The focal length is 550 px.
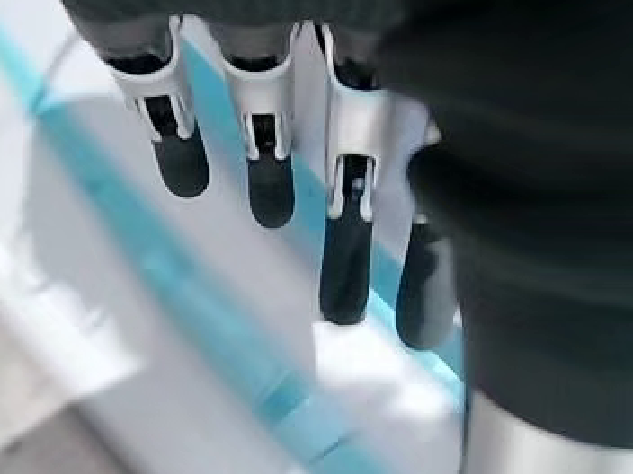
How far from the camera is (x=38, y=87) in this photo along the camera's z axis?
304 millimetres

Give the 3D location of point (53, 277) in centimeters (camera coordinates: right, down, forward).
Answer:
(-18.0, 2.8, 37.4)

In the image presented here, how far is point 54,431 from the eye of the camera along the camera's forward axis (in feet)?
1.859

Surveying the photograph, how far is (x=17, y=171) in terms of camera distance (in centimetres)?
34.8

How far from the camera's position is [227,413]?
30.9cm

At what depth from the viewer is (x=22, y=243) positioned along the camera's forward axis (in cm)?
38.1

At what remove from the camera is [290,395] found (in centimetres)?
26.6

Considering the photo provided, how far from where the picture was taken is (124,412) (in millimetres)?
394

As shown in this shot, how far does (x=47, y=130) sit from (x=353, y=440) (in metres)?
0.232

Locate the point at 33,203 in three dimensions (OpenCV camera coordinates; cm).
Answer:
(-17.8, -2.0, 35.2)

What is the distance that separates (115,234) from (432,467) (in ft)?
0.682

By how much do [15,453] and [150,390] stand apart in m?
0.300

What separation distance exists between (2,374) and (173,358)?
37.2 centimetres

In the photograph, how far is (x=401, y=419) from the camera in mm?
225

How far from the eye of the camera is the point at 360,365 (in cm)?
22.8

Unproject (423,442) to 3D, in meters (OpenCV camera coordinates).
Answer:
(0.046, 0.087, 0.224)
